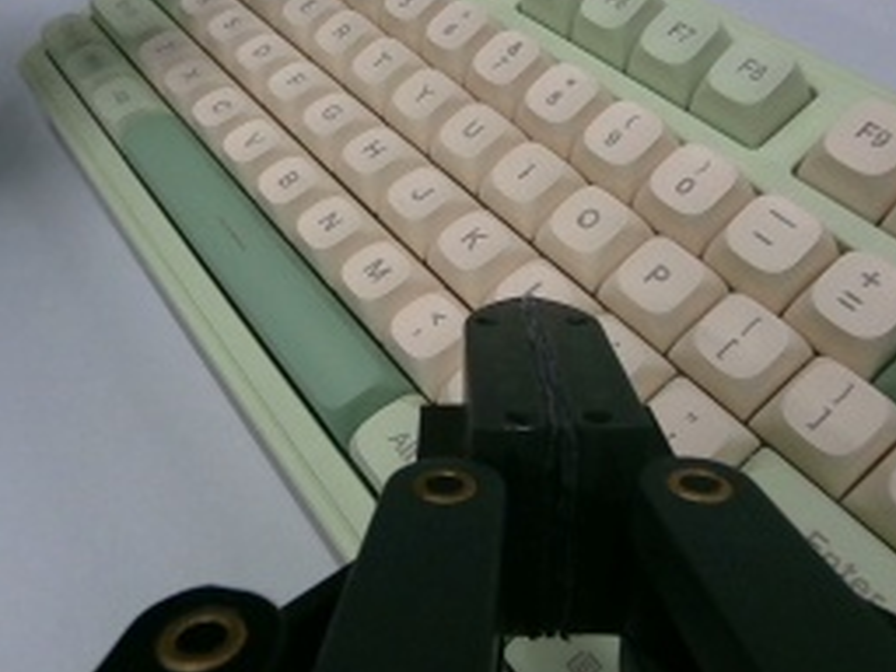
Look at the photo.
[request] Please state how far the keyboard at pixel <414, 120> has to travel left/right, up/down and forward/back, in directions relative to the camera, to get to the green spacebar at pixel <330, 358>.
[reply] Left by 0.6 inches, down by 2.1 inches, back by 1.1 inches.
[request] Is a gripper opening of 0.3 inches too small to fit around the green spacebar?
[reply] Yes.
